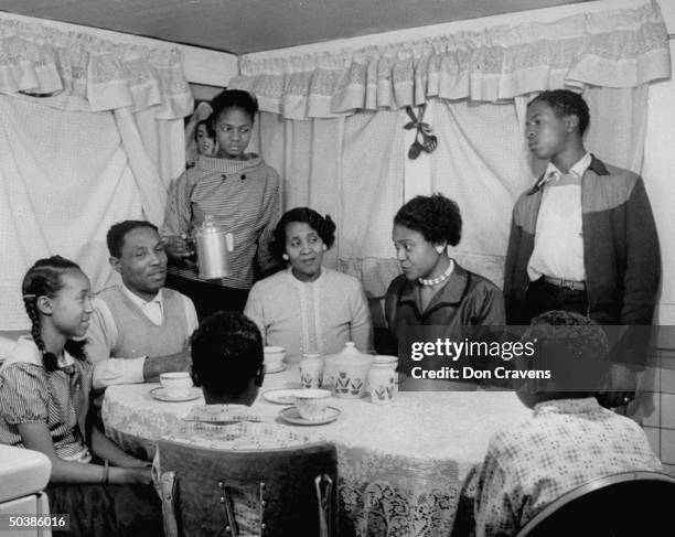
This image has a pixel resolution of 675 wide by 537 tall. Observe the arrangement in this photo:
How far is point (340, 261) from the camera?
12.7 ft

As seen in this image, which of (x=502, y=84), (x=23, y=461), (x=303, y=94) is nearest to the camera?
(x=23, y=461)

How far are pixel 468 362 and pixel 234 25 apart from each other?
1.79 meters

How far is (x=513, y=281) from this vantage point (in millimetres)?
3121

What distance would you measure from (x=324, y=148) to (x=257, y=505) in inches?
104

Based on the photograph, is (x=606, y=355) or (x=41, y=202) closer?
(x=606, y=355)

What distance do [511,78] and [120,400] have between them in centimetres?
199

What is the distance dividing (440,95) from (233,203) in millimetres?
1018

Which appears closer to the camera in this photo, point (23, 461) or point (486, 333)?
point (23, 461)

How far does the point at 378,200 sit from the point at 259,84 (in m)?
0.85

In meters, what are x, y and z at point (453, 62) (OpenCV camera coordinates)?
(0.49, -0.87, 3.36)

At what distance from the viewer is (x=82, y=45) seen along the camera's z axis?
11.0ft

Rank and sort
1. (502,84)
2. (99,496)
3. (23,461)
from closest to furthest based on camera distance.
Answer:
(23,461), (99,496), (502,84)

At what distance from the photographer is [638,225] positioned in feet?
9.30

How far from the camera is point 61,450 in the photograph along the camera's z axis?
7.25ft

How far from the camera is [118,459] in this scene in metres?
2.30

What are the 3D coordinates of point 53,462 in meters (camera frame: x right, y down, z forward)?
(-0.74, 0.51, 2.08)

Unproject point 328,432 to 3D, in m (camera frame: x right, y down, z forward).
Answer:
(-0.02, 0.37, 1.82)

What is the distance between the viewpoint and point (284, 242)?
3.10 m

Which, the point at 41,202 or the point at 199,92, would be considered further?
the point at 199,92

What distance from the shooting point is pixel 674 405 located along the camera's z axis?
2998 mm

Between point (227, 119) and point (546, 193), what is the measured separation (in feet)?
4.54

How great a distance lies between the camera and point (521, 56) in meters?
3.16
